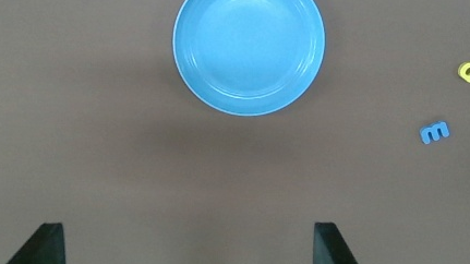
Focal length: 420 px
**Question:** fingertips to the blue plate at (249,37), forward component along the gripper's axis only in metres? Tell me briefly.
**Answer:** 0.412 metres or so.

**Question:** does the tool need to go right to center on the blue plate
Answer yes or no.
**Answer:** yes

